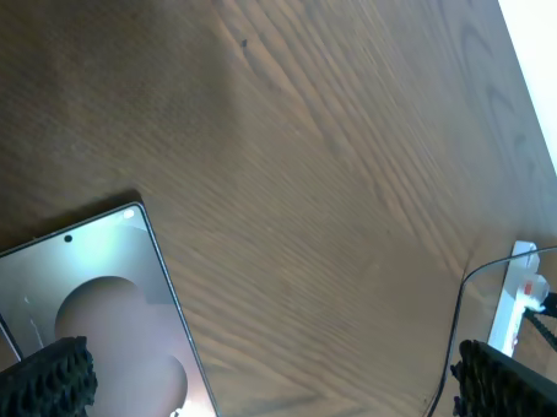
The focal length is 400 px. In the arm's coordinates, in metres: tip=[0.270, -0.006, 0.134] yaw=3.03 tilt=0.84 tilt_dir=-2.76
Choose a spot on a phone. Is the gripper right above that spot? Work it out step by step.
Phone: pixel (80, 283)
Spot straight below the gripper: (86, 271)
Gap right in the picture ≈ -0.002 m
Gap up in the picture ≈ -0.006 m
Picture right, in the arm's axes = (cos(yaw), sin(yaw)) = (cos(3.03), sin(3.03)) = (-0.994, 0.111)
Picture up, in the arm's axes = (-sin(yaw), cos(yaw)) = (-0.111, -0.994)
Move = gap right · picture right + gap up · picture up = -0.002 · (-0.994, 0.111) + (-0.006) · (-0.111, -0.994) = (0.003, 0.006) m
New position = tip + move = (0.270, -0.006) + (0.003, 0.006) = (0.273, 0.000) m
Length of the move = √(0.003² + 0.006²) = 0.007 m
Lined up (within 0.02 m)? 0.007 < 0.02, so yes
